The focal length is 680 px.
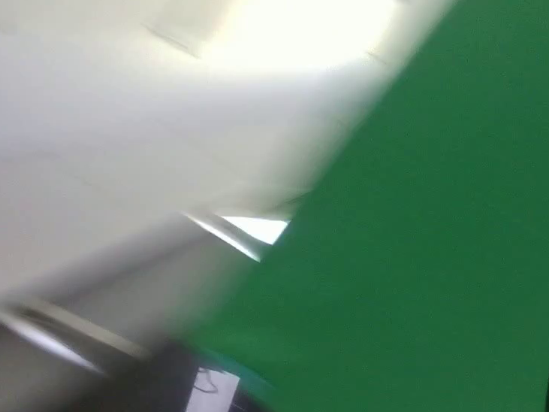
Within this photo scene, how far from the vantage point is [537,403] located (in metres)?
0.530

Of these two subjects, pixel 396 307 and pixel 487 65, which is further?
pixel 396 307

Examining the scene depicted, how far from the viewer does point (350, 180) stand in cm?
56.1

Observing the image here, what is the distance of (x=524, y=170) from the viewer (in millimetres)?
497

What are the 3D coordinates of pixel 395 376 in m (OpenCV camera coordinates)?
(0.104, 0.147, 0.578)

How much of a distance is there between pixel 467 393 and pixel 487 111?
0.235 meters

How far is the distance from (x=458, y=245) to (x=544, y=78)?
5.67 inches

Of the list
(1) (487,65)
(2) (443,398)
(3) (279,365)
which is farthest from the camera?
(3) (279,365)

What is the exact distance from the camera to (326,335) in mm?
598

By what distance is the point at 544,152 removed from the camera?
486 millimetres

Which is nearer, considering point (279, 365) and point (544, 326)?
point (544, 326)

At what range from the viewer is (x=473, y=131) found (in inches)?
20.04

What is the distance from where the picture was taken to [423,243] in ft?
1.780

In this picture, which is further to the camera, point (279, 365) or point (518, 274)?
point (279, 365)

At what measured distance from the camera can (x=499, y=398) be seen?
0.543 meters

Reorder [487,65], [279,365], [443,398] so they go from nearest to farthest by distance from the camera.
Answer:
1. [487,65]
2. [443,398]
3. [279,365]

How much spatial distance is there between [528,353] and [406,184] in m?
0.168

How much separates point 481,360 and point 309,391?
0.161m

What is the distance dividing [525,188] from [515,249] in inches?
1.95

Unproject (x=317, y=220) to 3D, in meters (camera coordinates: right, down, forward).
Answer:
(0.037, 0.013, 0.580)

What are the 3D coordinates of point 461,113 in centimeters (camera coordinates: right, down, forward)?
(14.4, -7.1, 51.1)

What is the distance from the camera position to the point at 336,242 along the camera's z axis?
577mm
